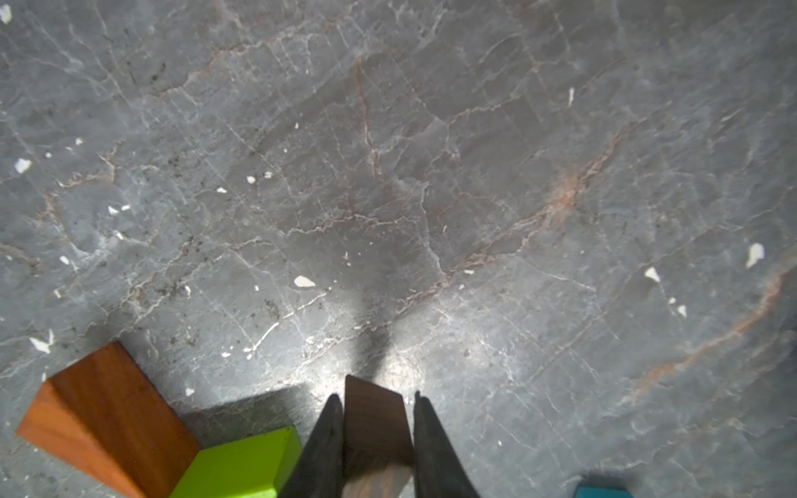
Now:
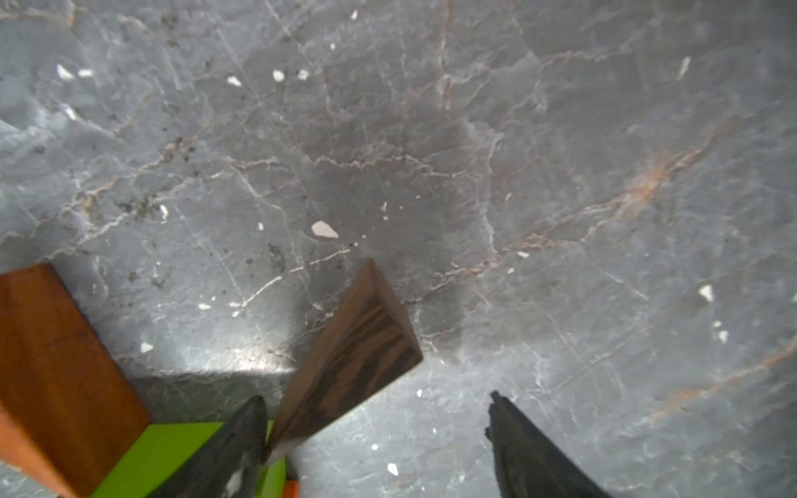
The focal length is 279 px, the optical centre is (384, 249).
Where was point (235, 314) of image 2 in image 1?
[249, 356]
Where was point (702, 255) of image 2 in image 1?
[637, 243]
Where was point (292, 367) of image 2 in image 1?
[299, 393]
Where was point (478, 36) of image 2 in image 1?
[392, 116]
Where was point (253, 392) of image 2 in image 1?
[273, 416]
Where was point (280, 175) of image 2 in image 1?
[264, 248]
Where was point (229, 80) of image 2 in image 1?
[218, 190]
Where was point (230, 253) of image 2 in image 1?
[238, 312]
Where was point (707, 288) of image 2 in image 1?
[652, 270]
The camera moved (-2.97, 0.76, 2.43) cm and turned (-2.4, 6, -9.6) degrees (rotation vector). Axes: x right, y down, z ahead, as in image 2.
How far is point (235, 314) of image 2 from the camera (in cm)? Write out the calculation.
Same point in image 1: (249, 356)
Lens distortion: small
Without the rotation = (249, 356) rotated by (2.4, -6, 9.6) degrees = (197, 322)
Shift in x = 197 - 235 = -38 px
Pixels from centre = 197 - 384 = -187 px
Depth = (focal length * move right - pixels from centre * move ahead) / shift = (279 * (-2.97) - (-187) * 2.43) / (-38) = (-828.63 - (-454.41)) / (-38) = -374.22 / (-38) = 9.8 cm
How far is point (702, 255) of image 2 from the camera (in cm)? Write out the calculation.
Same point in image 1: (637, 243)
Lens distortion: small
Without the rotation = (637, 243) rotated by (2.4, -6, 9.6) degrees = (587, 269)
Shift in x = 587 - 702 = -115 px
Pixels from centre = 587 - 384 = 203 px
Depth = (focal length * move right - pixels from centre * move ahead) / shift = (279 * (-2.97) - 203 * 2.43) / (-115) = (-828.63 - 493.29) / (-115) = -1321.92 / (-115) = 11.5 cm
